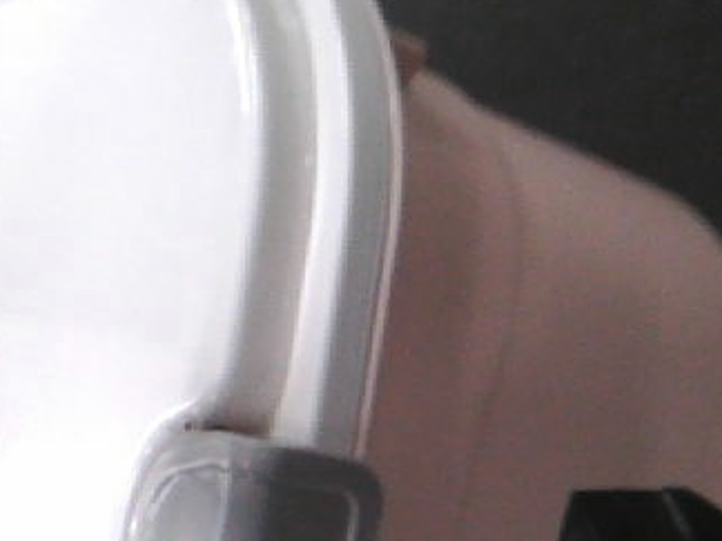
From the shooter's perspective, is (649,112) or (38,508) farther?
(649,112)

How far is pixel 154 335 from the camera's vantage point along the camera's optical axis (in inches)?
5.38

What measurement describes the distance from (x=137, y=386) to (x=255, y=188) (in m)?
0.030

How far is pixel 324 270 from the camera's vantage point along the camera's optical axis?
4.96 inches

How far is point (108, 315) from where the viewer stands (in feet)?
0.481

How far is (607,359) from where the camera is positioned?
177 millimetres

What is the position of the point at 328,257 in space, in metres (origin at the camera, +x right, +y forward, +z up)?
(-0.004, 0.126, 0.002)

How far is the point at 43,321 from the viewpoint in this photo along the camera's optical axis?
0.528 ft

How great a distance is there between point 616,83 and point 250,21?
17.1 centimetres

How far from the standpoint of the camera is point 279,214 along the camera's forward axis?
128 mm

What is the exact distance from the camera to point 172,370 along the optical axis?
0.131 m

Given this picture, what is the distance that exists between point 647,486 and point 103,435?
9.3cm

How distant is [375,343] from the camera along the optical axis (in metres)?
0.127

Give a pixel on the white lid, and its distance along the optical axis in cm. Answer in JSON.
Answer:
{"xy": [121, 219], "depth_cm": 14.9}

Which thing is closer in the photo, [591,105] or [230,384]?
[230,384]

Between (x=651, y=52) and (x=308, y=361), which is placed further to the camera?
(x=651, y=52)

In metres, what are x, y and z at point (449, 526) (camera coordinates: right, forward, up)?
(0.012, 0.157, -0.036)

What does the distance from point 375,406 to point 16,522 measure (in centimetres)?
5.5
